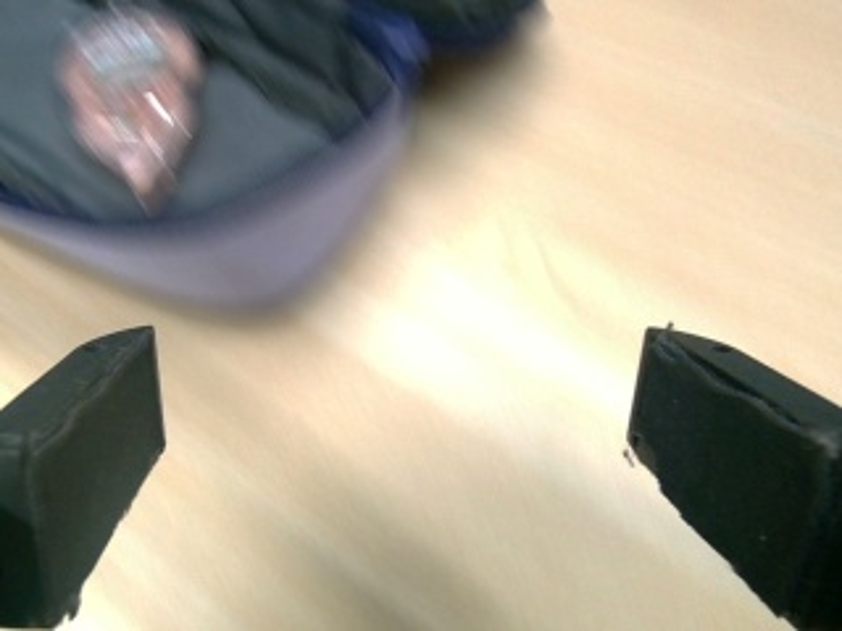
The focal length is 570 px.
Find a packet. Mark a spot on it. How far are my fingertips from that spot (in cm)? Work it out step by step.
Where the fingertips would meet: at (391, 348), depth ≈ 11.2 cm
Packet: at (130, 90), depth ≈ 20.9 cm
Forward = object depth − fingertip depth = 20.9 − 11.2 = 9.7 cm
Right of the fingertips ≈ -8.8 cm
Down from the fingertips ≈ -8.9 cm
Total distance = √(forward² + right² + down²) = √(9.7² + (-8.8)² + (-8.9)²) = 15.8 cm
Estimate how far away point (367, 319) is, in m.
0.176
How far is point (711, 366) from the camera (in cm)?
7.9
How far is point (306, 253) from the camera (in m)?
0.164
